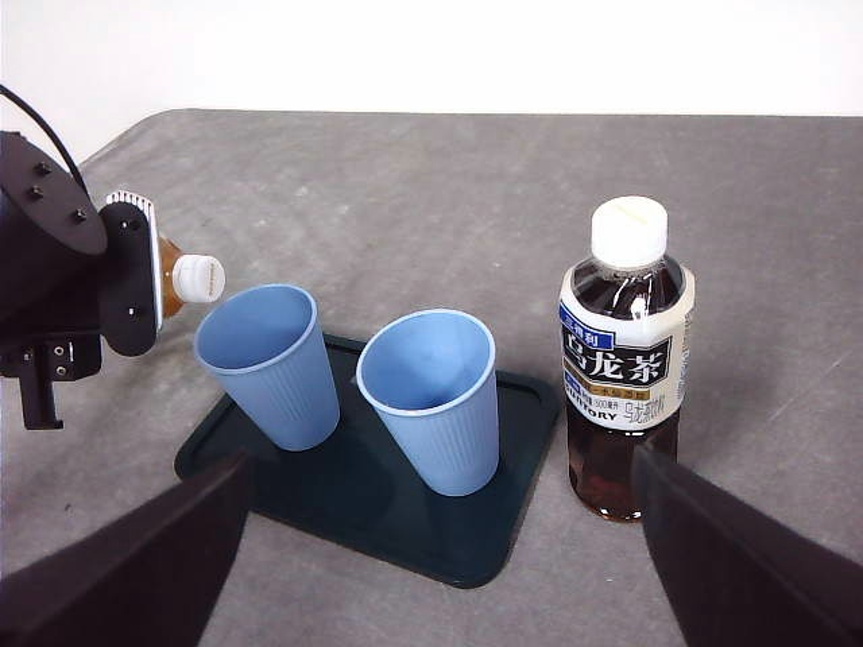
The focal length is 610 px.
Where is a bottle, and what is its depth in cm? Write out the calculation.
Position in the image: (627, 299)
Opposite edges: (562, 358), (687, 358)
Span in the image = 687 - 562 = 125 px
Real span ≈ 5.7 cm
Distance = focal length · real span / span in the image = 610 · 5.7 / 125 = 27.8 cm
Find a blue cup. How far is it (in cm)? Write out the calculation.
Position in the image: (259, 343)
Opposite edges: (229, 299), (337, 421)
Span in the image = √((337 - 229)² + (421 - 299)²) = 163 px
Real span ≈ 11.8 cm
Distance = focal length · real span / span in the image = 610 · 11.8 / 163 = 44.2 cm
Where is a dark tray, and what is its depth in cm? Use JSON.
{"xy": [352, 491], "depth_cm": 42.0}
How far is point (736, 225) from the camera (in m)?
0.547
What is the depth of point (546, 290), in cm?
53.3
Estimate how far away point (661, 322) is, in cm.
26.2
